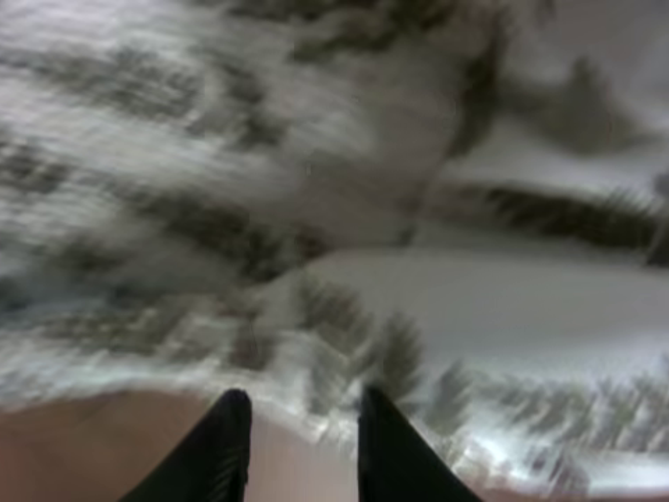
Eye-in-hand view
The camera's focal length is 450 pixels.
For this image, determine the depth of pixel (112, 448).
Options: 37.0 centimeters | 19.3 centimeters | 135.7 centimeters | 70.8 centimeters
19.3 centimeters
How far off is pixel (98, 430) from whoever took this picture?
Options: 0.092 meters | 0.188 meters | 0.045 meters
0.188 meters
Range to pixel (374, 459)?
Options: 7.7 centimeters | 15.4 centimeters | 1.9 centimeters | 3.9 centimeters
7.7 centimeters
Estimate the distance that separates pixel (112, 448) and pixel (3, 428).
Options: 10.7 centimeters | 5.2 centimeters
5.2 centimeters
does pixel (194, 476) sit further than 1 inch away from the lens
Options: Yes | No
Yes
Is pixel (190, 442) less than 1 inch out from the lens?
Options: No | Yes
No
